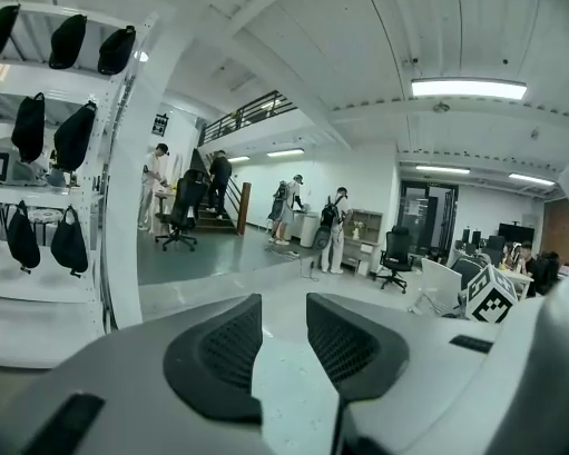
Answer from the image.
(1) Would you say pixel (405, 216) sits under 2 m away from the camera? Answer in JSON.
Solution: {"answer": false}
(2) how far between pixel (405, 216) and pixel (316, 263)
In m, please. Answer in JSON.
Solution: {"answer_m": 3.68}
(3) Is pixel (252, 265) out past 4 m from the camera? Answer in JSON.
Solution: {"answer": false}
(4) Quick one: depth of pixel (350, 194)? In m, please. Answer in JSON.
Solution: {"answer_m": 3.51}
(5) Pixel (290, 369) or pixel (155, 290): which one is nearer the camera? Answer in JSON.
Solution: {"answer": "pixel (290, 369)"}
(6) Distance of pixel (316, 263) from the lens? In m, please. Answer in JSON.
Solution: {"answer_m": 3.24}
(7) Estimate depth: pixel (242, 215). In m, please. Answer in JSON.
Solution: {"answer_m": 3.88}
